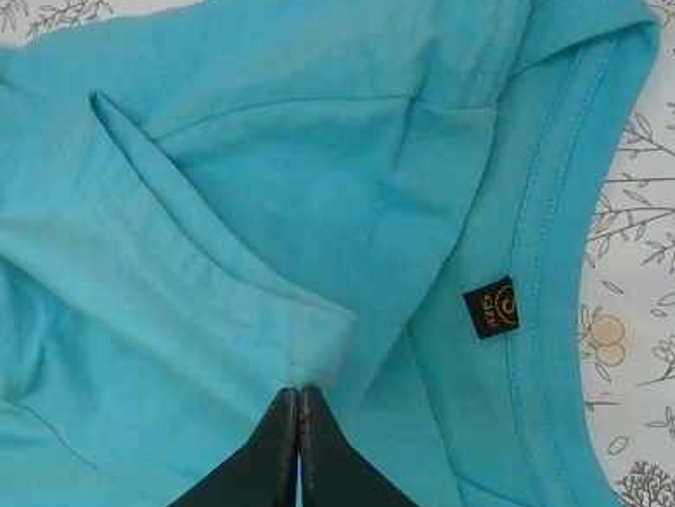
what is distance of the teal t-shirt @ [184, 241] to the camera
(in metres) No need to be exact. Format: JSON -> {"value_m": 0.22}
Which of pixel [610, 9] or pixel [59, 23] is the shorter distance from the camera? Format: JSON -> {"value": "pixel [610, 9]"}
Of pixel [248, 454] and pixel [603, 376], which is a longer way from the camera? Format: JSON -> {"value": "pixel [603, 376]"}
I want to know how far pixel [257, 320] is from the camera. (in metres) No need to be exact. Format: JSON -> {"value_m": 0.20}
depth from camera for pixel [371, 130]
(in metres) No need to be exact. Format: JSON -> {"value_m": 0.22}
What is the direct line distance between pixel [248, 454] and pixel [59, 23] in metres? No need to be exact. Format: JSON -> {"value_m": 0.24}
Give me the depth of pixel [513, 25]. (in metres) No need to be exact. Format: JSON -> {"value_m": 0.21}
